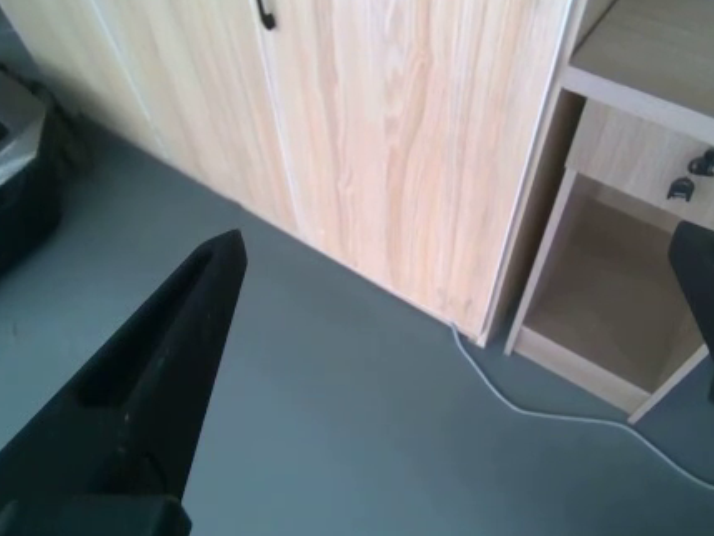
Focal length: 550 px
What's the distance between the spot at pixel column 130, row 89 and the spot at pixel column 421, row 453 (centimetres)?
Answer:
around 90 centimeters
How far apart, point to point, are the spot at pixel column 388, row 84 and the spot at pixel column 302, row 335 (centimetres)?
Answer:
around 59 centimeters
In this picture, how far from the camera is the spot at pixel column 388, row 84 (centimetres)?
Answer:
around 72 centimeters
From the camera, how far is the spot at pixel column 130, row 89 (centimetres)?
Answer:
around 113 centimeters
